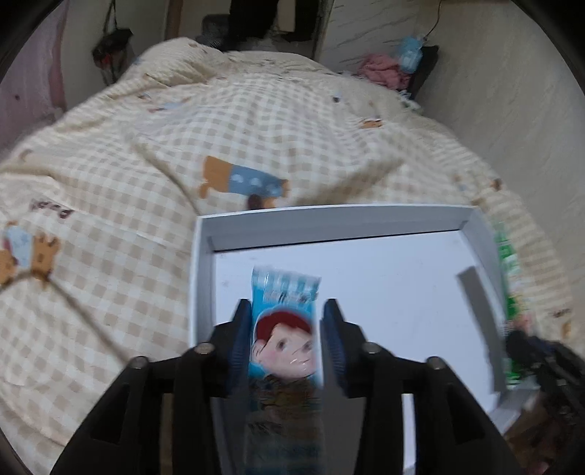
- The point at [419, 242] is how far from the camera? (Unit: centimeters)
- Roughly 18.3 centimeters.
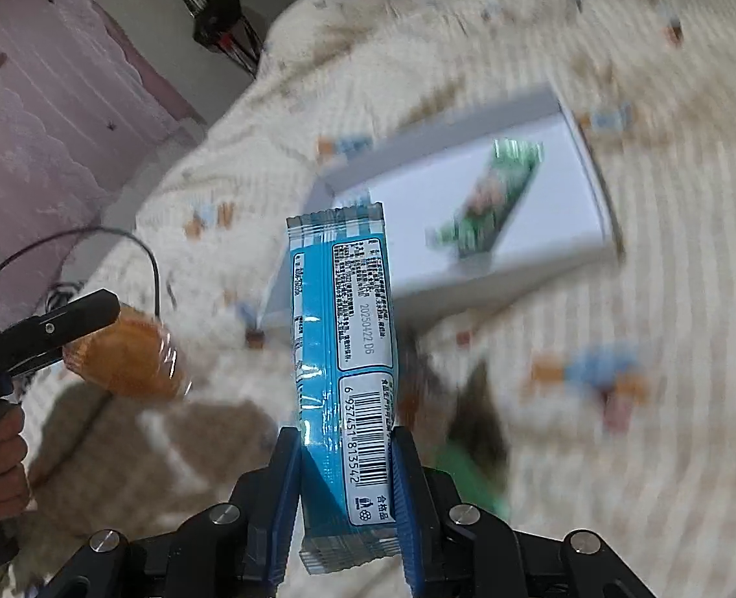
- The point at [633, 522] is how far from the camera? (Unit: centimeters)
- Roughly 10.0 centimeters.
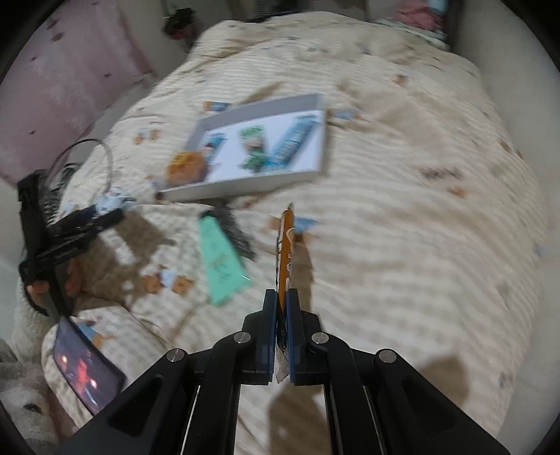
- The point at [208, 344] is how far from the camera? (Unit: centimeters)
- Roughly 18.4 centimeters.
